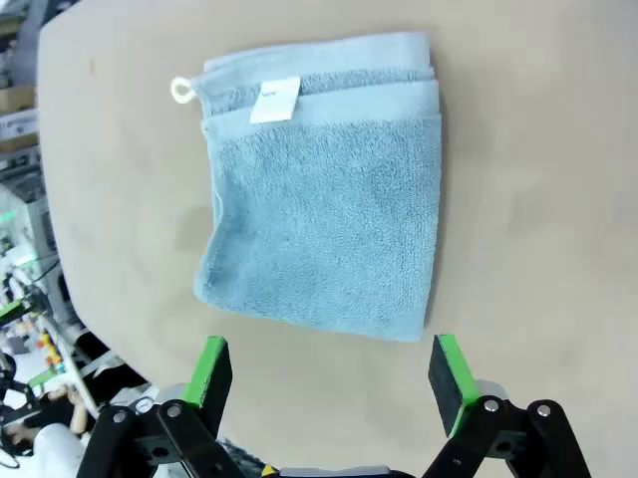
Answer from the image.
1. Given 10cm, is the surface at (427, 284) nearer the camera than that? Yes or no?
no
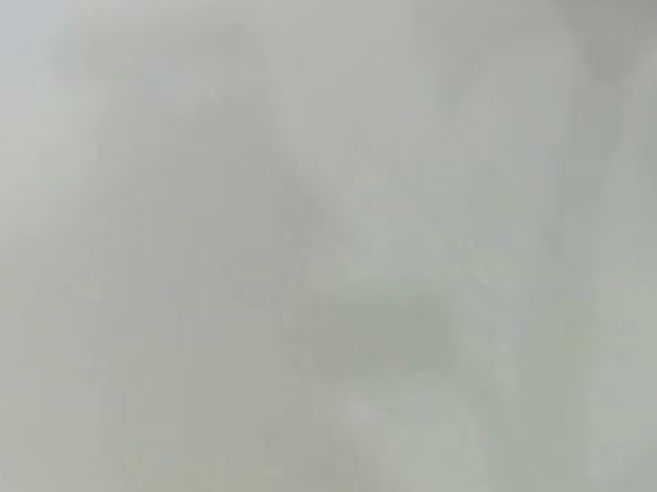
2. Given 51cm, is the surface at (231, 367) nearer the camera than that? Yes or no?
yes
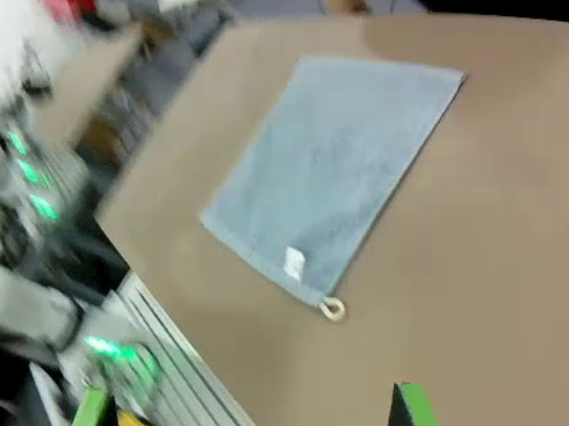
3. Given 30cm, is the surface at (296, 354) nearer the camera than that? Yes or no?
no
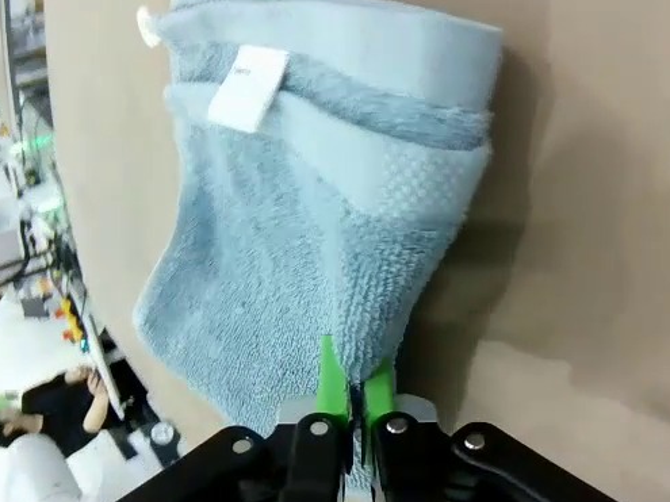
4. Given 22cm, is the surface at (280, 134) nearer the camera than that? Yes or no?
yes
